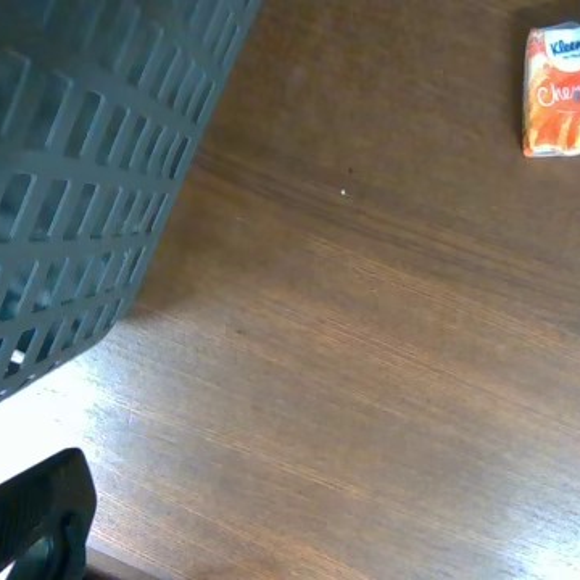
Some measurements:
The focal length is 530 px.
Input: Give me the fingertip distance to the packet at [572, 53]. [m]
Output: 0.313
